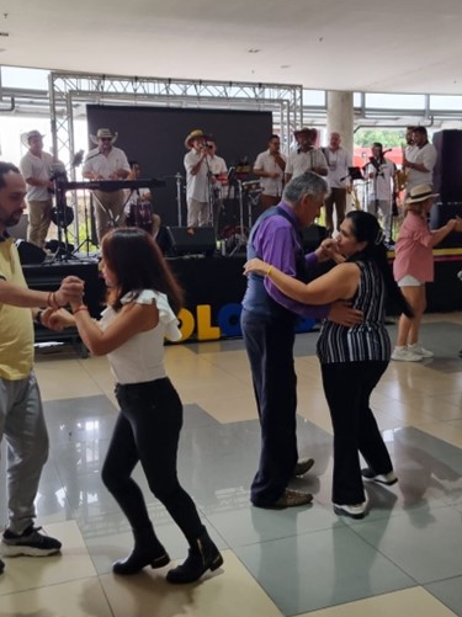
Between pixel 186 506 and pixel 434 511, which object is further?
pixel 434 511

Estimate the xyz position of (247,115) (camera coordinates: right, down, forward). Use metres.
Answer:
(0.30, -3.63, 12.60)

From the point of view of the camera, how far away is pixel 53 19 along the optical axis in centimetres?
822

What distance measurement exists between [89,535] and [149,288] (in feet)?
4.21

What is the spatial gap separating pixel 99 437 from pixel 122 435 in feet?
5.98

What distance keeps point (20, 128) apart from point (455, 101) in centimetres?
990

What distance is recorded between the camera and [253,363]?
3.15 meters

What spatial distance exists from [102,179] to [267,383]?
20.7 ft

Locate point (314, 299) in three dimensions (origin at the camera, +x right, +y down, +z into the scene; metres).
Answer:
(0.34, -0.04, 2.78)

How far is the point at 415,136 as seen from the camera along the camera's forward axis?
29.9 feet

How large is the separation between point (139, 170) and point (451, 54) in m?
5.43

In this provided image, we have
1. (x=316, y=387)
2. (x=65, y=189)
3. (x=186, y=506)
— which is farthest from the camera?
(x=65, y=189)

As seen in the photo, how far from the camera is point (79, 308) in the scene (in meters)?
2.22

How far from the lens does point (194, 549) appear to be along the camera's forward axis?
2.52 metres

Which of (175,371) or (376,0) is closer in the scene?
(175,371)

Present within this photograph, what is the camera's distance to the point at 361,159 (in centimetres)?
1585

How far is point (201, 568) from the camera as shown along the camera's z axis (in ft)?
8.31

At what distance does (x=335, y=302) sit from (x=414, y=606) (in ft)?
3.84

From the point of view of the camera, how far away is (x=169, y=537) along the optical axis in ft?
9.55

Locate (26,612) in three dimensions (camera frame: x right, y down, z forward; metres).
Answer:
(-0.71, 1.05, 2.41)

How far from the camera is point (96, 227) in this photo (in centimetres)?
949

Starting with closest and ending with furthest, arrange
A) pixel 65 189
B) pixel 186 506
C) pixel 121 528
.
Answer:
pixel 186 506
pixel 121 528
pixel 65 189
